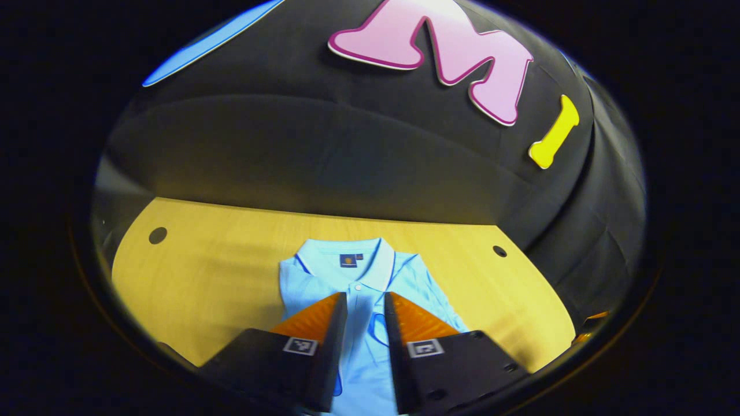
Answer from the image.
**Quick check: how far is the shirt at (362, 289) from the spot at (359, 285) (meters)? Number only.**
0.009

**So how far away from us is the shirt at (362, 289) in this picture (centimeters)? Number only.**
24.1

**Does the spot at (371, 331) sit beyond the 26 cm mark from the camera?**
no

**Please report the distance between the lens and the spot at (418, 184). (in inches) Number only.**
12.9

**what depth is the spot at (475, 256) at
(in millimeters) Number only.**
376

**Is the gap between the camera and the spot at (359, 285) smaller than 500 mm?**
yes

